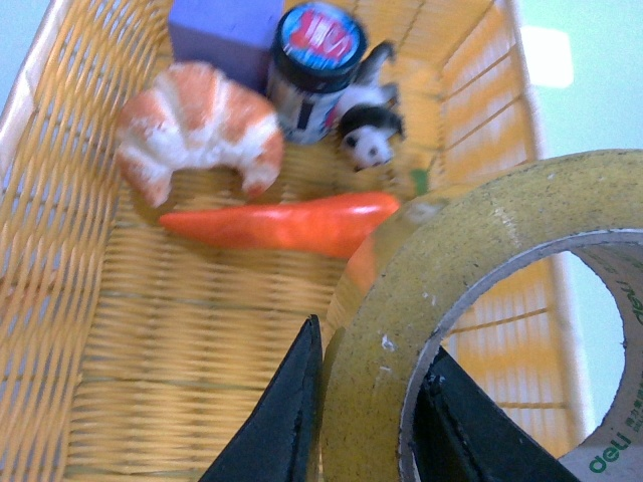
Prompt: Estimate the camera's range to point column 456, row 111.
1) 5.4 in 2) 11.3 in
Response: 2

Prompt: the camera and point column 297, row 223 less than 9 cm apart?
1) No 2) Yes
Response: 1

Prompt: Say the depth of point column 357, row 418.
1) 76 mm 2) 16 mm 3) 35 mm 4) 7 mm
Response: 1

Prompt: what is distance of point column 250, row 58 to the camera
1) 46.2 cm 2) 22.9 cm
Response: 2

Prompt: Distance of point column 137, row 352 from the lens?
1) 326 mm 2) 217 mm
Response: 2

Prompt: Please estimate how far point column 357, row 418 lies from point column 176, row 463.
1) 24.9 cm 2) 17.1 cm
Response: 2

